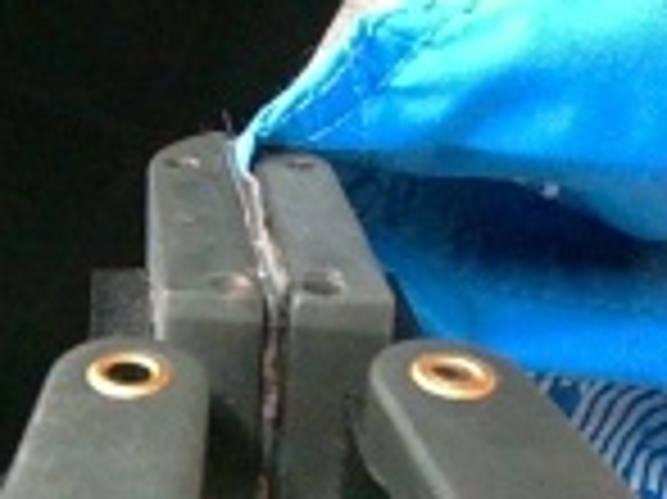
### Tell me the distance from the viewpoint to point (247,337). Give it in meters. Tell me briefly.
In camera coordinates, point (247,337) has a depth of 0.08m.

### which one is more distant point (156,396) or point (233,97)
Tell me briefly.
Between point (233,97) and point (156,396), the one that lies farther from the camera is point (233,97).

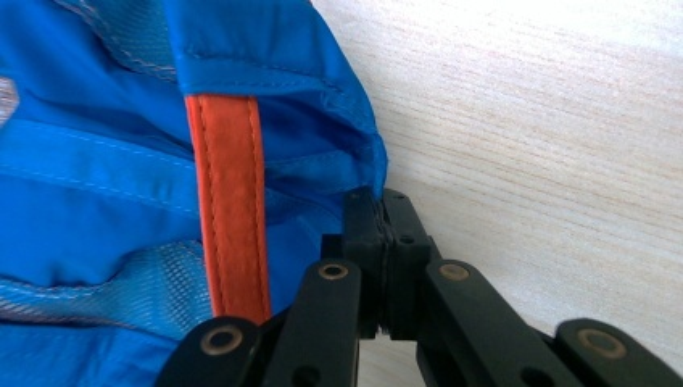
### Tell me the distance from the viewpoint to point (487,23). Give it in meters. Tell me briefly.
In camera coordinates, point (487,23) has a depth of 0.10m.

### which one is more distant point (160,276) or point (546,115)
Tell me briefly.
Between point (546,115) and point (160,276), the one that lies farther from the camera is point (160,276).

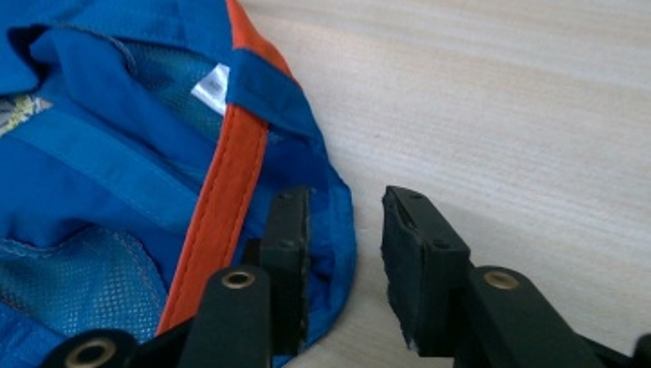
### Tell me the distance from the viewpoint to point (105,239). Give it in meters. Tell me briefly.
In camera coordinates, point (105,239) has a depth of 0.14m.

### which one is more distant point (565,206) or point (390,127)
Tell me briefly.
Between point (390,127) and point (565,206), the one that lies farther from the camera is point (390,127).

